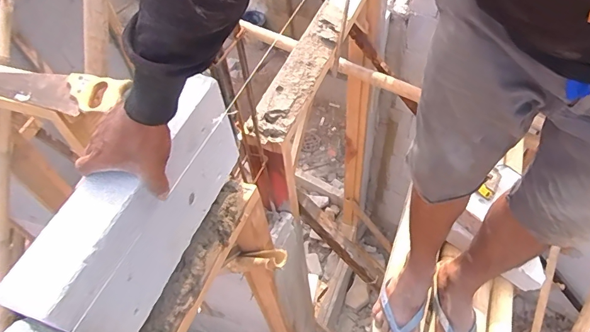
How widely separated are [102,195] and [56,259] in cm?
8.4

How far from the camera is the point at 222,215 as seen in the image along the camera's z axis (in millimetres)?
746

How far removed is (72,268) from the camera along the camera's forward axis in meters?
0.460

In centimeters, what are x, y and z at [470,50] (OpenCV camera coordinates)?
(21.8, -14.3, 47.8)

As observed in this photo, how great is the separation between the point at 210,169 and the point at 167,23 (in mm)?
320

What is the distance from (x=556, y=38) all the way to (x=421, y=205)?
580mm

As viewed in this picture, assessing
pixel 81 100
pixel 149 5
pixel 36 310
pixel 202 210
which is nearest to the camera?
pixel 149 5

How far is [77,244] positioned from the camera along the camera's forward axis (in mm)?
475

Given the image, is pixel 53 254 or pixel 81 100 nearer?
pixel 53 254

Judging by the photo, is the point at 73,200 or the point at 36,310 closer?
the point at 36,310

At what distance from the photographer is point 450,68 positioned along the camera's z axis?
510mm

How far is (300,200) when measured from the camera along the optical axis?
117.5 cm

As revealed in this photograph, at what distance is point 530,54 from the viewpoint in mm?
418

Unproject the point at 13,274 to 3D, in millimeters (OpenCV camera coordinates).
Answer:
(-295, 114, 460)

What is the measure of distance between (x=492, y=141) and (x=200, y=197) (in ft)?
1.523

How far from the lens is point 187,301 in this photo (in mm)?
683

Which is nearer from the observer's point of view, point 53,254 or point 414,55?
point 53,254

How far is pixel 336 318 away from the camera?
106.92 inches

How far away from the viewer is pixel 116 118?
49.3cm

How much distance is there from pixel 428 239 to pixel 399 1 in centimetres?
122.9

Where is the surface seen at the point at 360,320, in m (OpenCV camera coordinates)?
(0.446, 1.034, 2.716)

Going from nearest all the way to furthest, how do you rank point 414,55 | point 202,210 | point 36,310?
point 36,310
point 202,210
point 414,55

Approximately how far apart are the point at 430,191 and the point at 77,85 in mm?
845
